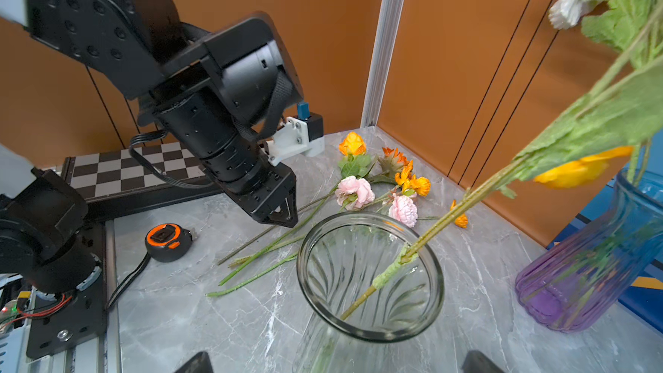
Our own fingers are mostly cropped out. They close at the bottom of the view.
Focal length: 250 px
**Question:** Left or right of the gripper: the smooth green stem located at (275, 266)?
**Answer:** left

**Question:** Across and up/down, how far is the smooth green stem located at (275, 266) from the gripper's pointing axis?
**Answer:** left: 9.9 centimetres, then down: 16.6 centimetres

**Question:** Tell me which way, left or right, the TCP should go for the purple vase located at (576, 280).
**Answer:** right

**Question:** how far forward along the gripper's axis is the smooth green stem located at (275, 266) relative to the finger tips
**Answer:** 27.9 centimetres

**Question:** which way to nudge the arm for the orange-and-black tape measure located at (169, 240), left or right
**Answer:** left

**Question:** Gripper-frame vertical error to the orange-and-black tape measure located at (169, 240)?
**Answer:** down: 11.6 centimetres

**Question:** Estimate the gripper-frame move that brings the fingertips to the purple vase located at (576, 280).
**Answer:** right: 34.1 centimetres, then down: 14.7 centimetres, then forward: 21.7 centimetres

